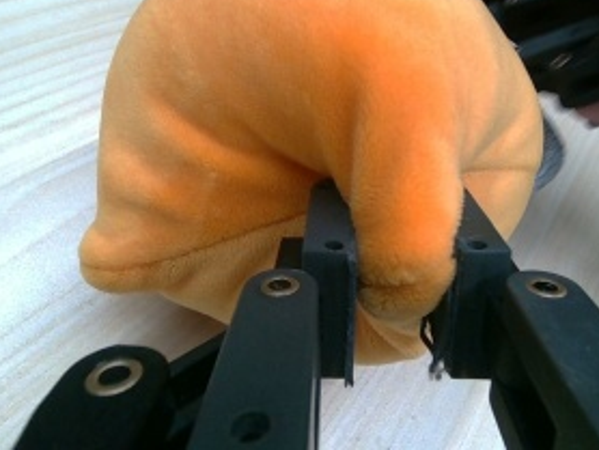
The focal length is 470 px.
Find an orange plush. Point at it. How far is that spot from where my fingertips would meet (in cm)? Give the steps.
Where the fingertips would meet: at (384, 222), depth ≈ 11.4 cm
Orange plush: at (300, 95), depth ≈ 8.3 cm
Ahead = object depth - fingertip depth = 8.3 - 11.4 = -3.1 cm
Right of the fingertips ≈ -1.7 cm
Down from the fingertips ≈ -2.4 cm
Straight-line distance = sqrt(ahead^2 + right^2 + down^2) = sqrt((-3.1)^2 + (-1.7)^2 + (-2.4)^2) = 4.3 cm
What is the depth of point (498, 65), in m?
0.088
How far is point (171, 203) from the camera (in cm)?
9.7
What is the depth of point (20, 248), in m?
0.149
